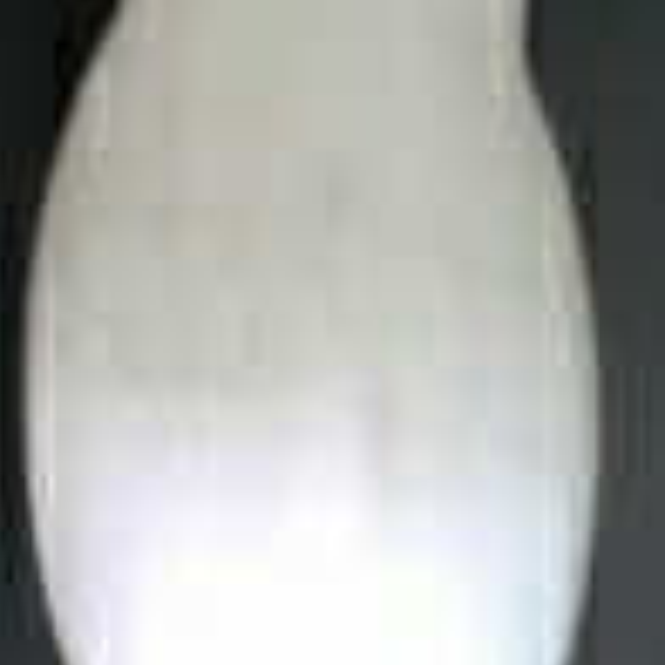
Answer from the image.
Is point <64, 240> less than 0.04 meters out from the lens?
No.
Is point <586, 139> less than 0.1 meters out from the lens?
No.
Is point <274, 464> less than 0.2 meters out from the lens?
Yes.
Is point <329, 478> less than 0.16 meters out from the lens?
Yes.
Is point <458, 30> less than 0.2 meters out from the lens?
Yes.
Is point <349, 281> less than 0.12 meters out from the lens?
Yes.
